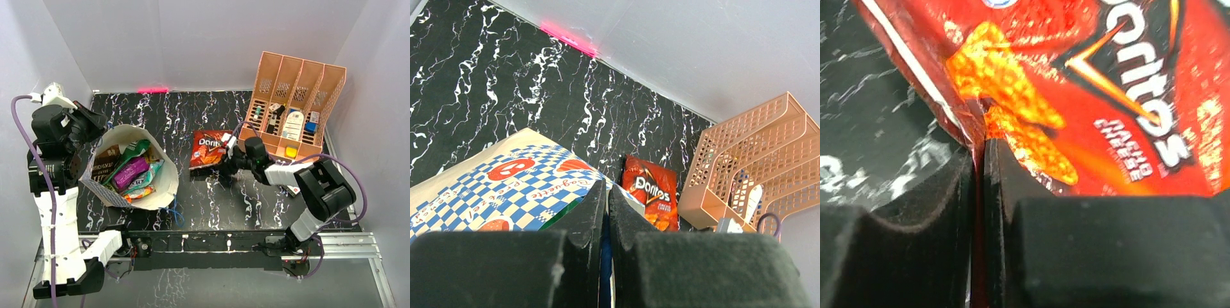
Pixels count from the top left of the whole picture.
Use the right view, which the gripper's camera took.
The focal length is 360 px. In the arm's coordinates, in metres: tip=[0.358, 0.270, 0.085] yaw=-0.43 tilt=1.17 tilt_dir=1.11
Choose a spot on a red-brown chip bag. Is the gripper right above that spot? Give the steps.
Red-brown chip bag: pixel (1101, 66)
Going straight down, the gripper lands at: (982, 145)
Gap right in the picture ≈ 0.070 m
Gap up in the picture ≈ 0.054 m
Picture right, in the arm's axes = (cos(yaw), sin(yaw)) = (cos(-0.43), sin(-0.43)) = (0.909, -0.417)
Picture up, in the arm's axes = (-sin(yaw), cos(yaw)) = (0.417, 0.909)
Move = gap right × picture right + gap up × picture up = 0.070 × (0.909, -0.417) + 0.054 × (0.417, 0.909) = (0.086, 0.020) m
Target = tip + move = (0.358, 0.270) + (0.086, 0.020) = (0.444, 0.290) m
Length of the move = √(0.086² + 0.020²) = 0.088 m
Lined up (within 0.02 m)? 0.088 ≥ 0.02, so no
